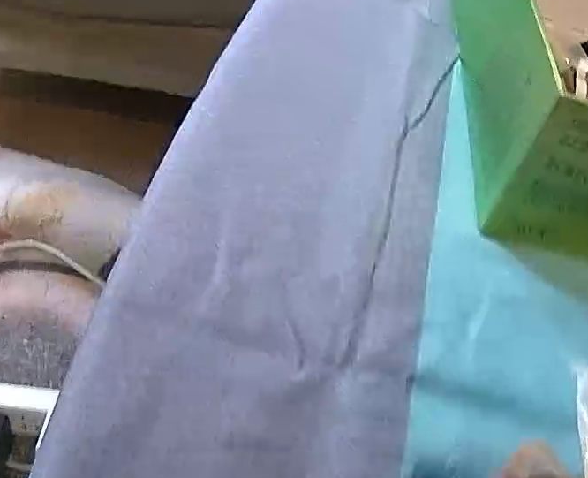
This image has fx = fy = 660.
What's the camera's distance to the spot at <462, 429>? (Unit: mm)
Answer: about 180mm
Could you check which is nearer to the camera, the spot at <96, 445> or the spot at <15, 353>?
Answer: the spot at <96, 445>
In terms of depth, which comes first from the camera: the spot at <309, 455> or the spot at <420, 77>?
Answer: the spot at <309, 455>
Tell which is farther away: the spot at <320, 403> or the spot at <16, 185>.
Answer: the spot at <16, 185>
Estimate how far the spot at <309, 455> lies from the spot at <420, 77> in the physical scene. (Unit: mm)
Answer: about 194mm
